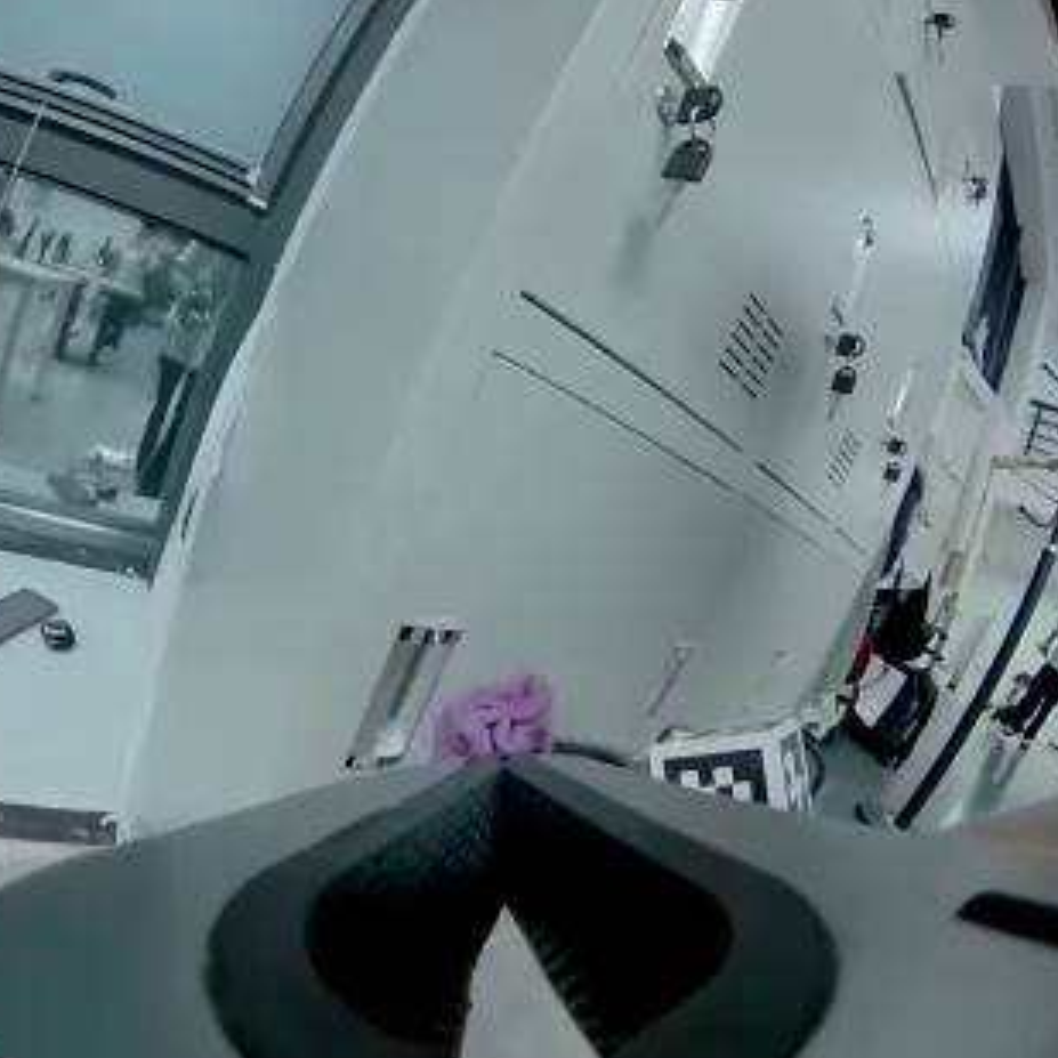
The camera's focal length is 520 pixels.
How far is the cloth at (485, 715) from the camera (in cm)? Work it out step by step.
Physical size ≈ 7.3 cm
Endpoints: (439, 715), (552, 715)
Size in pixels = 552 - 439 = 113 px
Distance from the camera = focal length · physical size / size in pixels = 520 · 7.3 / 113 = 33.6 cm
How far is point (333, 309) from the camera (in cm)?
35.4
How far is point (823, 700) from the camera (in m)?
1.345
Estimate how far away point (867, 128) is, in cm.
36.1
